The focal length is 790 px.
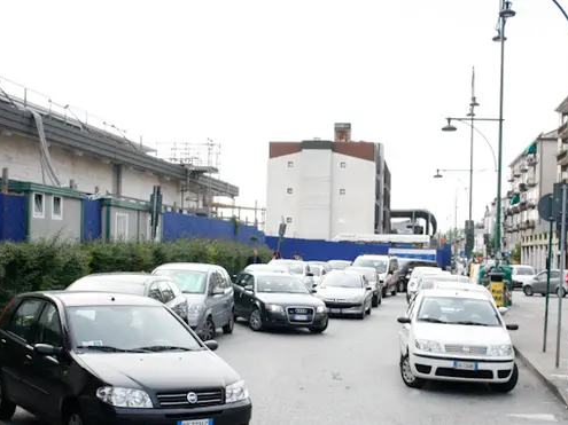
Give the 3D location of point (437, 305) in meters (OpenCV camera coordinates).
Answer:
(2.62, 1.58, 13.48)

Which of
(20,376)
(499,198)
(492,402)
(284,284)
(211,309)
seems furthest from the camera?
(499,198)

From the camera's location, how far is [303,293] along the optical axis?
819 inches

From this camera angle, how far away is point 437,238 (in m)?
72.9

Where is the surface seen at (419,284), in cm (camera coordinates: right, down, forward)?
(468, 250, 2730)

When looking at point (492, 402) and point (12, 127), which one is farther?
point (12, 127)

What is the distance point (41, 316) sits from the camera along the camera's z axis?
824 cm

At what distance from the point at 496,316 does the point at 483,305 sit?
1.15 feet

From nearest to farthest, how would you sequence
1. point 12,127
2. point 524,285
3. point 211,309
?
point 211,309 < point 12,127 < point 524,285

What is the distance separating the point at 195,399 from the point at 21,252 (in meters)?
9.36

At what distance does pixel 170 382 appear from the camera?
6917 millimetres

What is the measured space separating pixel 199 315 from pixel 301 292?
529cm

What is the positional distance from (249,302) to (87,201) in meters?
8.91

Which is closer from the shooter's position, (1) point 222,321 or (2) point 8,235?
(1) point 222,321

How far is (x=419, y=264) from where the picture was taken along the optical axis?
49.0 meters

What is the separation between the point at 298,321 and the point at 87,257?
5.27 m

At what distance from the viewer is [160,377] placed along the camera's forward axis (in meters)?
6.99

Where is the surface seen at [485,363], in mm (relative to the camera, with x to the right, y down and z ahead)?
(2944, 2208, 11526)

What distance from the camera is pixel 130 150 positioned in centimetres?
3865

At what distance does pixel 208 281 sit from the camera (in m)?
17.6

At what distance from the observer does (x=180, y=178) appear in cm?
4818

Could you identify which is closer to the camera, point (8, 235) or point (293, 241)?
point (8, 235)

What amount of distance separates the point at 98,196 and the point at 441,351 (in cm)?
1957
